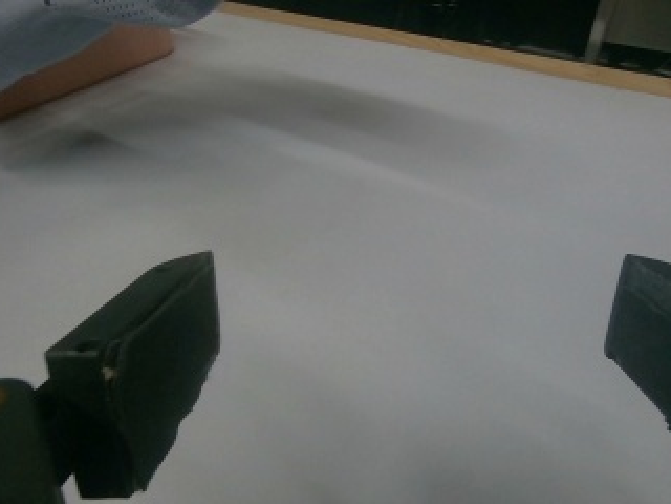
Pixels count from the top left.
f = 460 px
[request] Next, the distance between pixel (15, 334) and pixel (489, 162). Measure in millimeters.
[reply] My estimate is 278 mm.
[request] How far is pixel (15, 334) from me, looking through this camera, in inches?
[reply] Roughly 8.7 in.
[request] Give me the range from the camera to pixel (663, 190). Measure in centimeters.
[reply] I'd estimate 25.9 cm.
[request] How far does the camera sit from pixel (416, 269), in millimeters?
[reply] The camera is 229 mm from pixel (416, 269).
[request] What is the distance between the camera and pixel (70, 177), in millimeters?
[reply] It's roughly 319 mm from the lens.
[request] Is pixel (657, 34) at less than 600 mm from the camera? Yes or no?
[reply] No.
